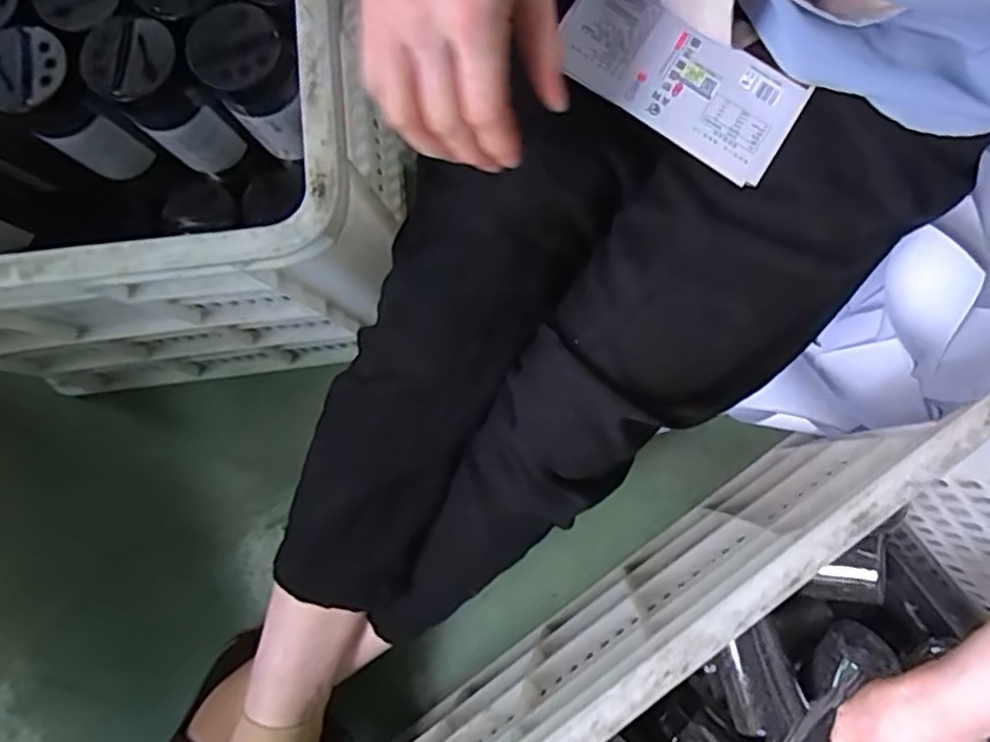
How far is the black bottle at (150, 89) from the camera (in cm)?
53.2
